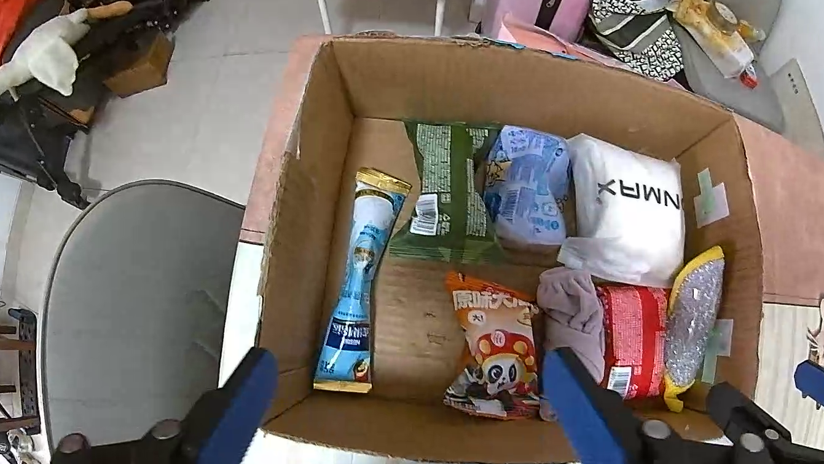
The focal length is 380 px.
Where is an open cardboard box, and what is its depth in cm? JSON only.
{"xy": [319, 122], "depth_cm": 24.7}
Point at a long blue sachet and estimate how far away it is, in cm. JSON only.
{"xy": [354, 282], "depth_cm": 26.7}
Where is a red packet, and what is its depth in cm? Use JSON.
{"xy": [630, 338], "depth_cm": 24.4}
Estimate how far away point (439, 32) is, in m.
0.958
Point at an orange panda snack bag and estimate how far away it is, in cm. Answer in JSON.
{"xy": [492, 344], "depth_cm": 24.6}
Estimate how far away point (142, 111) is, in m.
1.187
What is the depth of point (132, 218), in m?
0.244
